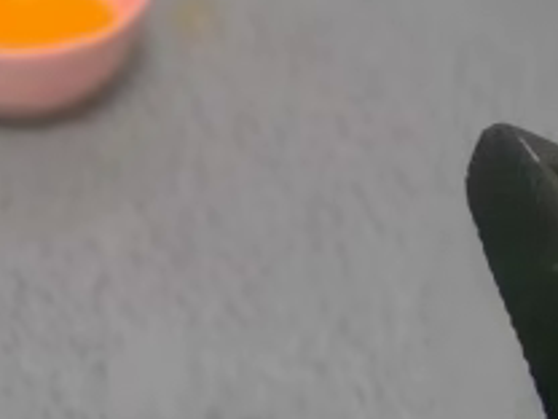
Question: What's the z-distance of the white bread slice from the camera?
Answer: No white bread slice in view, so I can't say.

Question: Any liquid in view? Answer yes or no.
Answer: Yes

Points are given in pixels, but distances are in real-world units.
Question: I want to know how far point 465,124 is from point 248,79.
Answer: roughly 12.6 cm

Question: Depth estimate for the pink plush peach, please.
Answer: No pink plush peach in view, so I can't say.

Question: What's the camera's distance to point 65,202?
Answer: 43.4 cm, roughly.

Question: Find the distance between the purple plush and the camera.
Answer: I can't spot any purple plush.

